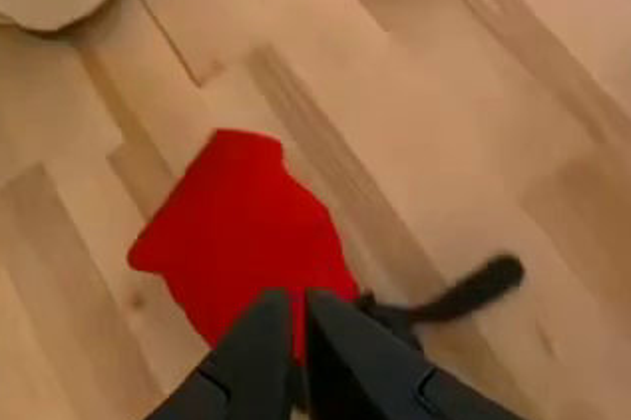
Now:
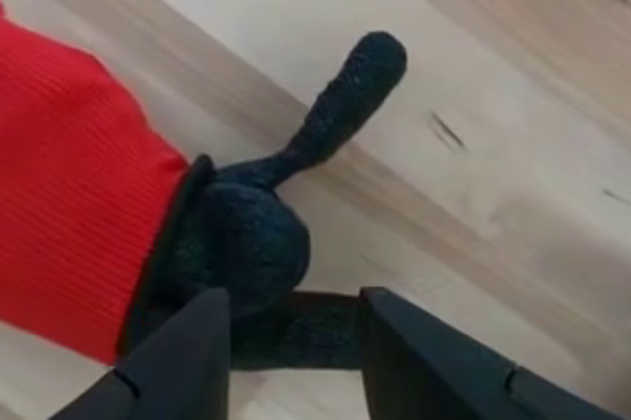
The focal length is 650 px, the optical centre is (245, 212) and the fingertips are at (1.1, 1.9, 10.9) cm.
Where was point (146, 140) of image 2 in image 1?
[342, 266]
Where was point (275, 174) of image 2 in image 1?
[414, 317]
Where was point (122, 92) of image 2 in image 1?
[334, 235]
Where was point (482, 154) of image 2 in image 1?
[565, 366]
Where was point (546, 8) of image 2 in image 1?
out of view
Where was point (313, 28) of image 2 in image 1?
[470, 238]
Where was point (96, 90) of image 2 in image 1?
[326, 228]
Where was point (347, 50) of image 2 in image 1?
[484, 256]
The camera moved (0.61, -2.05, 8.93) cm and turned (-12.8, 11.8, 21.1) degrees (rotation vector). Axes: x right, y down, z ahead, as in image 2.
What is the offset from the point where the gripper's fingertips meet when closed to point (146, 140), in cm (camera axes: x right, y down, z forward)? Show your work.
In image 1: (342, 266)
Lens distortion: small
Corrected for the turn = (342, 266) rotated by (12.8, -11.8, -21.1) degrees = (196, 109)
Parallax in x = 196 - 146 = 50 px
Pixels from centre = 196 - 245 = -49 px
Depth = (focal length × move right - pixels from centre × move ahead) / parallax = (650 × 0.61 - (-49) × 8.93) / 50 = (396.5 - (-437.57)) / 50 = 834.07 / 50 = 16.7 cm
Right of the camera = (x - centre x) × depth / focal length = (146 - 245) × 16.7 / 650 = -2.5 cm
Down from the camera = (y - centre y) × depth / focal length = (140 - 212) × 16.7 / 650 = -1.8 cm
Offset = (right, down, depth) - fingertips = (-2.5, -1.8, 16.7) - (1.1, 1.9, 10.9) = (-3.6, -3.7, 5.8) cm
If I closed now, would that point be between the fingertips? no
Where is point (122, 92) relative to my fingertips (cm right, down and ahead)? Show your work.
In image 1: (334, 235)
Lens distortion: small
Corrected for the turn = (334, 235) rotated by (12.8, -11.8, -21.1) degrees = (178, 82)
Parallax in x = 178 - 122 = 56 px
Pixels from centre = 178 - 245 = -67 px
Depth = (focal length × move right - pixels from centre × move ahead) / parallax = (650 × 0.61 - (-67) × 8.93) / 56 = (396.5 - (-598.31)) / 56 = 994.81 / 56 = 17.8 cm
Right of the camera = (x - centre x) × depth / focal length = (122 - 245) × 17.8 / 650 = -3.4 cm
Down from the camera = (y - centre y) × depth / focal length = (92 - 212) × 17.8 / 650 = -3.3 cm
Offset = (right, down, depth) - fingertips = (-3.4, -3.3, 17.8) - (1.1, 1.9, 10.9) = (-4.5, -5.2, 6.9) cm
If I closed now, would that point be between the fingertips? no
